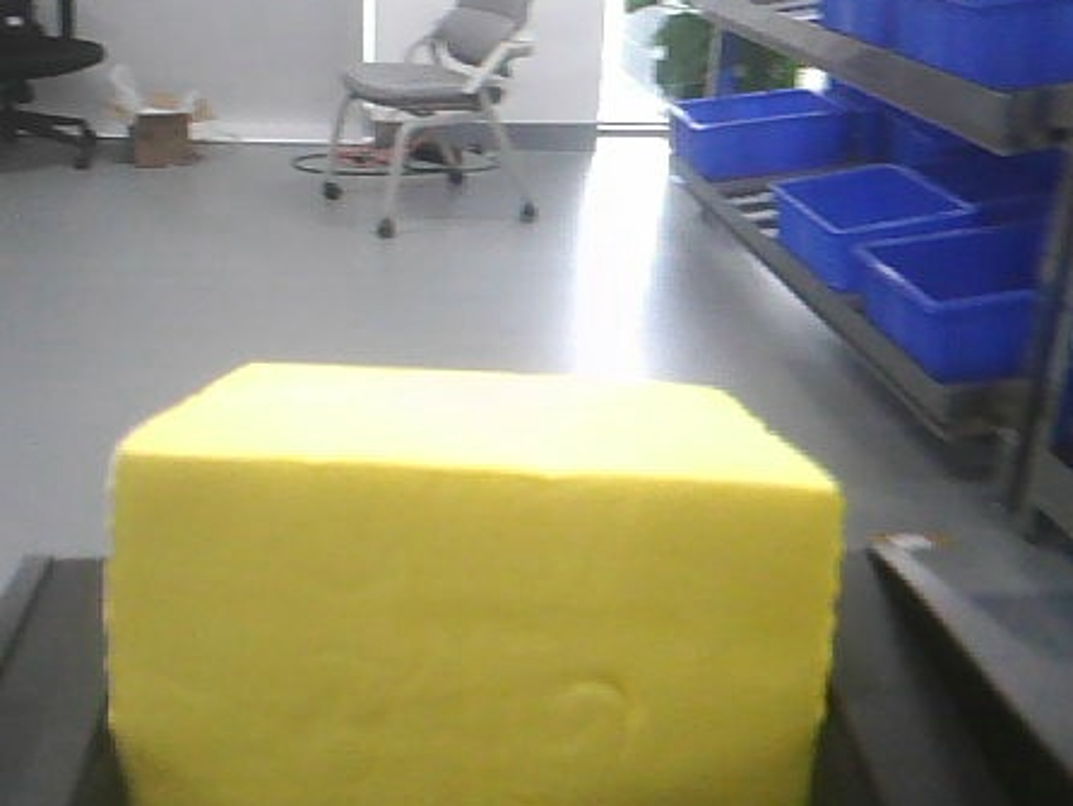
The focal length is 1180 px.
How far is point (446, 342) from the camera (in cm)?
285.8
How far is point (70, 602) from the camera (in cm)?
9.7
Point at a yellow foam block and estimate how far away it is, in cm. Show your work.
Position in the image: (470, 643)
Edges: (111, 646), (828, 646)
Span in the image = 828 − 111 = 717 px
True span ≈ 5.1 cm
Distance = focal length × true span ÷ span in the image = 1180 × 5.1 ÷ 717 = 8.4 cm
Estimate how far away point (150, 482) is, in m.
0.08
